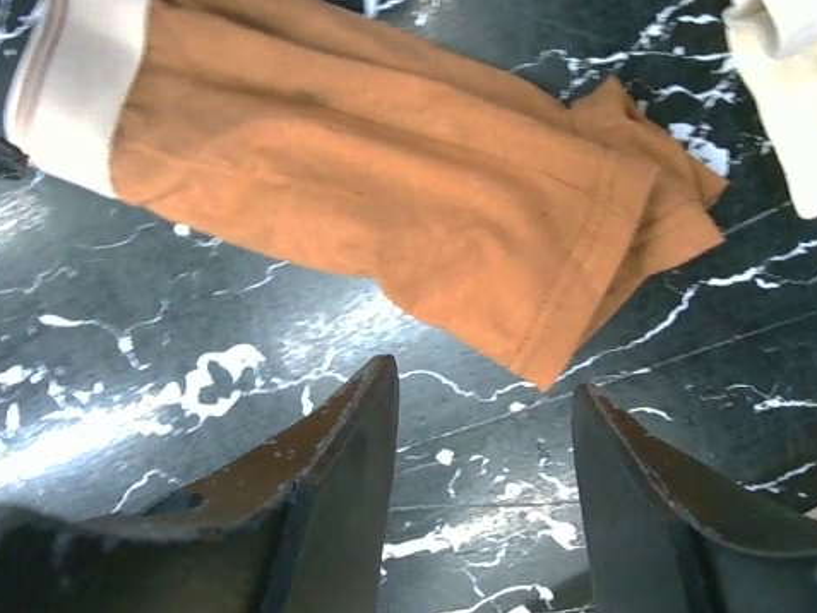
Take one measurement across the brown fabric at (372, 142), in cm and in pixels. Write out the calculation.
True size ≈ 18.5 cm
Edges: (147, 41), (658, 270)
Apparent size = √((658 - 147)² + (270 - 41)²) = 560 px
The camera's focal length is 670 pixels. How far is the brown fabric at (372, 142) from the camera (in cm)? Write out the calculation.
Distance from the camera = focal length · true size / apparent size = 670 · 18.5 / 560 = 22.1 cm
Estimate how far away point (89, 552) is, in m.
0.040
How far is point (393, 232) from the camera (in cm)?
21.6
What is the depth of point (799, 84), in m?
0.201
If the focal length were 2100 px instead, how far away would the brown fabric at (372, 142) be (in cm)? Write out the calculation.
Distance from the camera = focal length · true size / apparent size = 2100 · 18.5 / 560 = 69.4 cm
